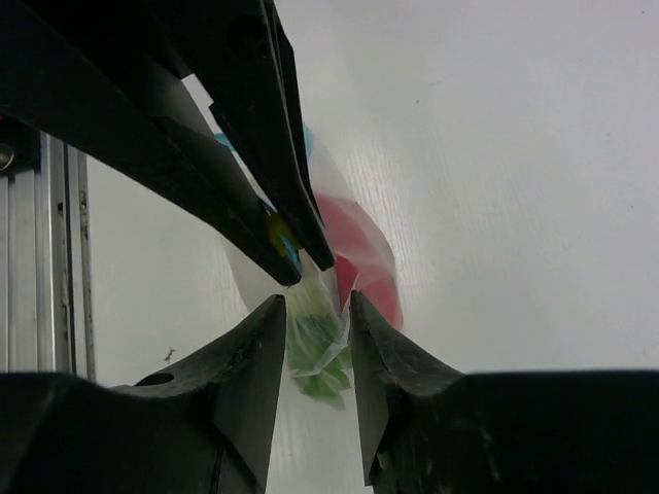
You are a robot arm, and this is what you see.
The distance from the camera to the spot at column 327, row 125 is 38.5 cm.
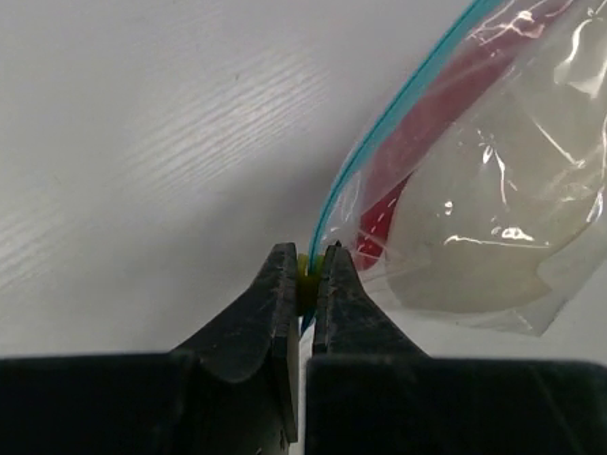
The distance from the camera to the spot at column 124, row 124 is 23.1 cm.
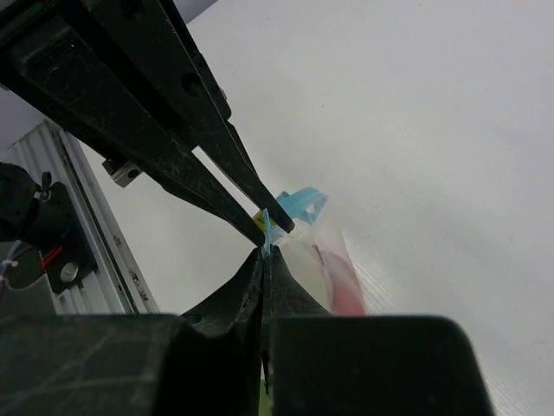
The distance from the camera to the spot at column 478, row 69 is 42.4 cm.
